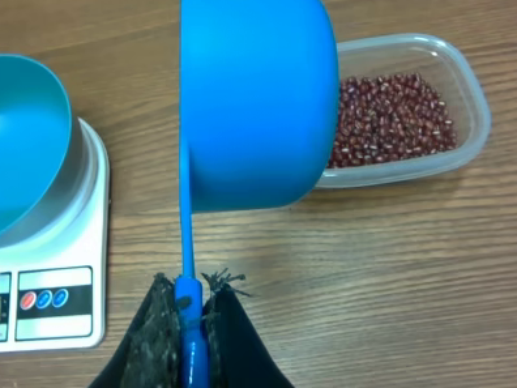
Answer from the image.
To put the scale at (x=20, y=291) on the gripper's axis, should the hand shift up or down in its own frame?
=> down
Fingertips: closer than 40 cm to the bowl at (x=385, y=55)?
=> yes
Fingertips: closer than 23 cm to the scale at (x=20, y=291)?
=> no
